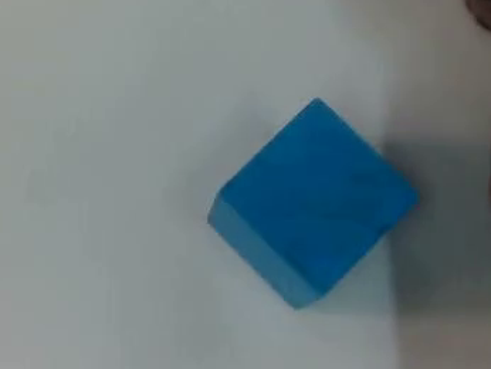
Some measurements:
distance from camera to the blue cube (m): 0.287
the blue cube est. width (m): 0.063
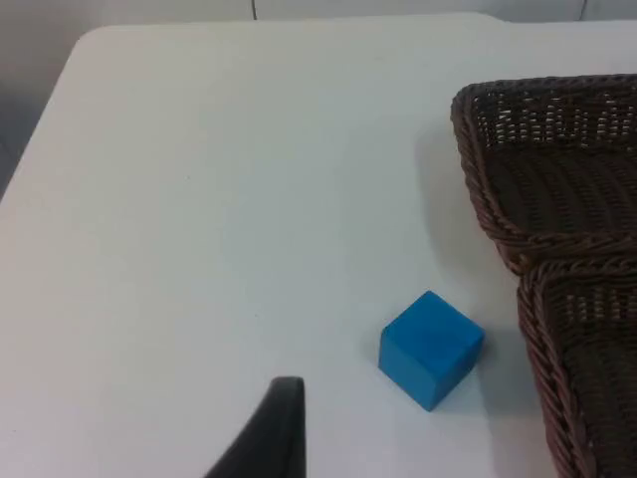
distance from camera to the blue cube (m): 0.393
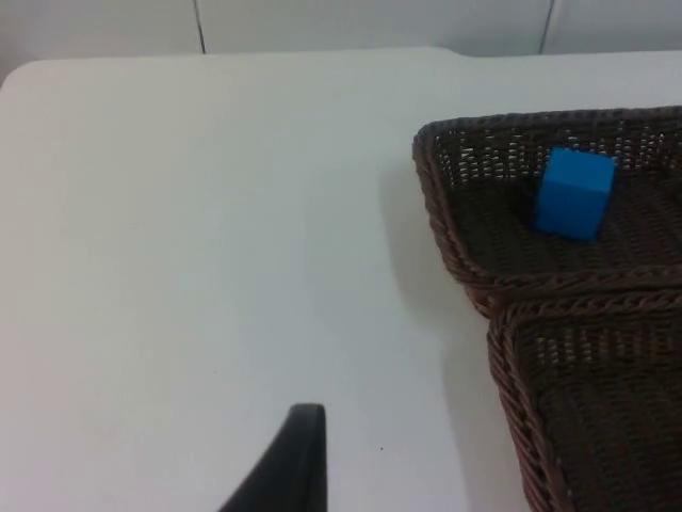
distance from camera to the blue cube (m): 0.502
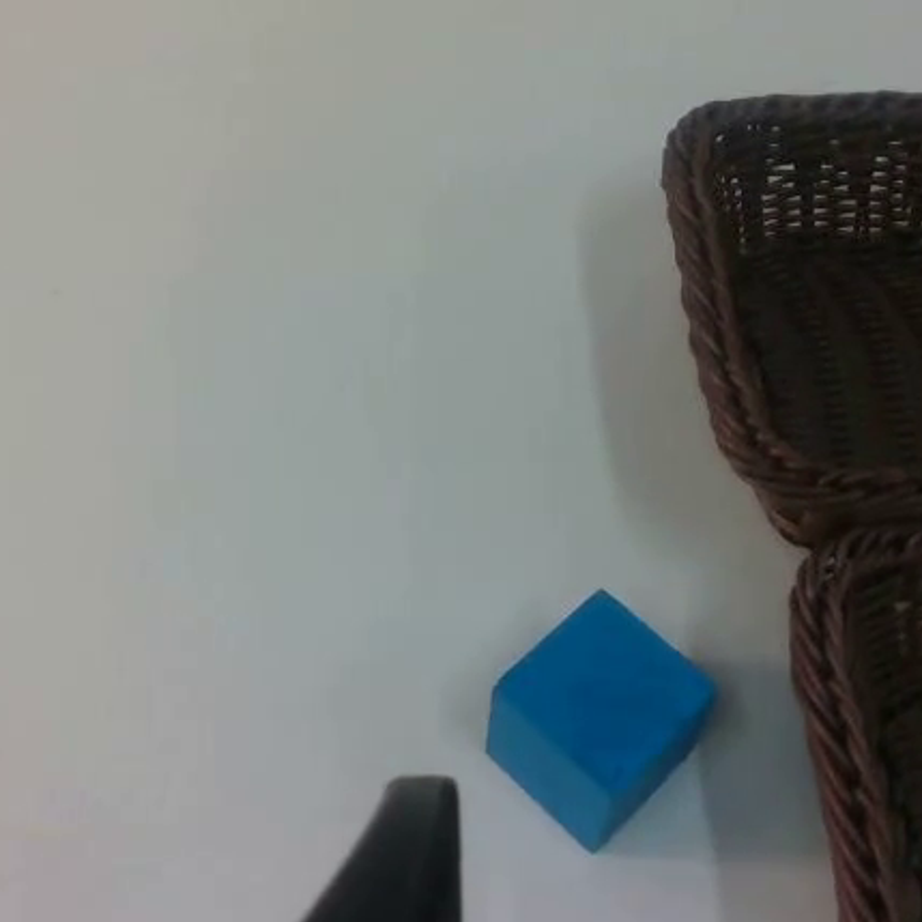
distance from camera to the blue cube (m): 0.386
